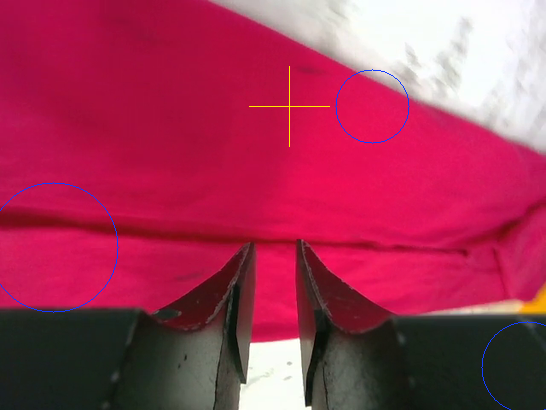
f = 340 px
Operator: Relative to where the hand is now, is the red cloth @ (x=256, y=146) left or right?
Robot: left
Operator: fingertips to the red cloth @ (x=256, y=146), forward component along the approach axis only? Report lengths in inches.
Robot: 2.6 in
